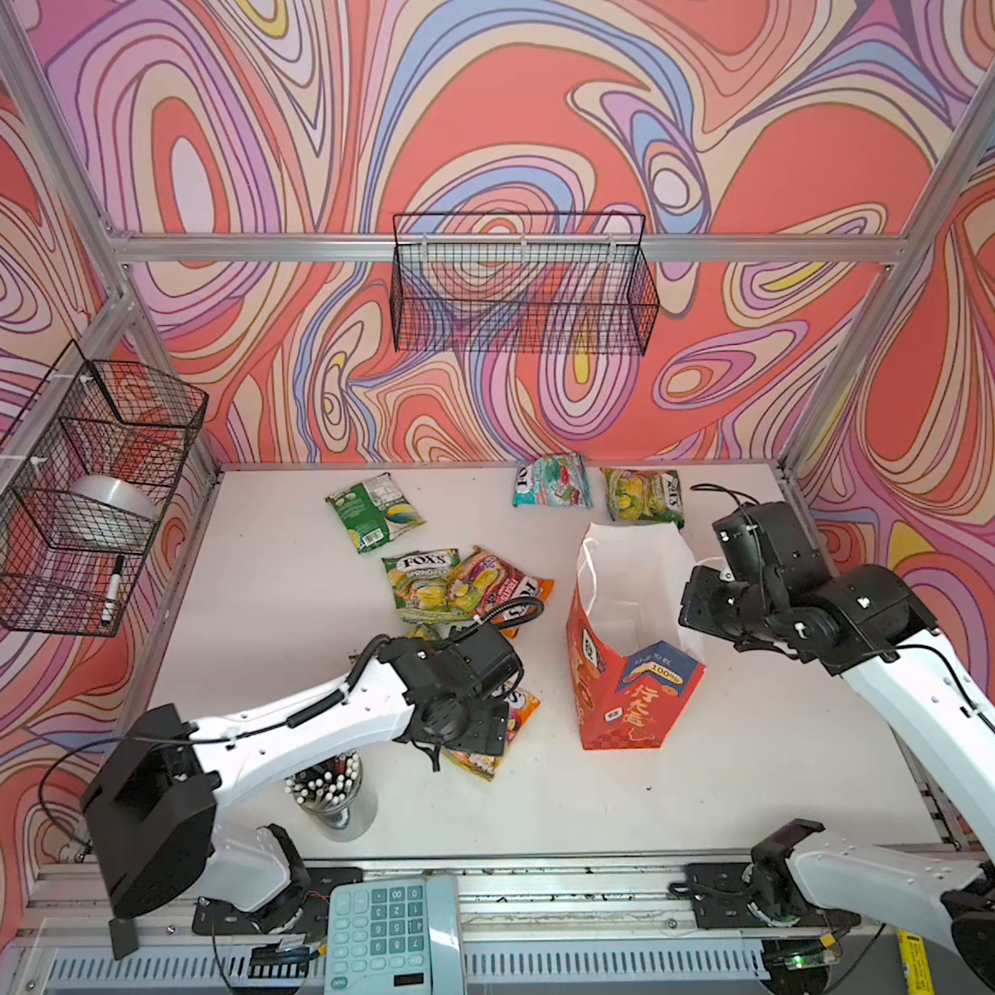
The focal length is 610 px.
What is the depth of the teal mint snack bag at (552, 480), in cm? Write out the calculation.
Actual size ≈ 15.3 cm
Edges: (513, 480), (590, 480)
Size in pixels = 590 - 513 = 77 px
Distance from the camera = focal length * actual size / size in pixels = 610 * 15.3 / 77 = 121.2 cm
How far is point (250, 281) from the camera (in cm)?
98.0
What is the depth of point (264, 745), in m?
0.457
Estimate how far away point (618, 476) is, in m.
1.181
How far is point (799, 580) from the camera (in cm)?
52.0
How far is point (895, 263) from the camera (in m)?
0.934
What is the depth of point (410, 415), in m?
1.192
